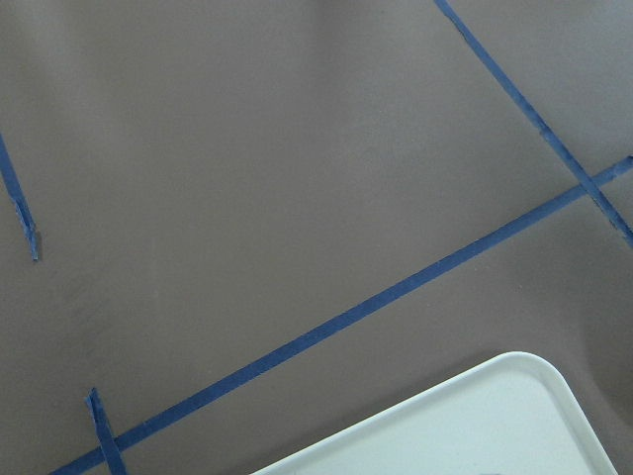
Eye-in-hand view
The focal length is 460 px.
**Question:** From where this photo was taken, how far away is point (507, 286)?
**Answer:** roughly 13.4 in

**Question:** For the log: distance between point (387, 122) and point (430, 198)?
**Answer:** roughly 2.9 in

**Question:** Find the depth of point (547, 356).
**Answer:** roughly 12.8 in

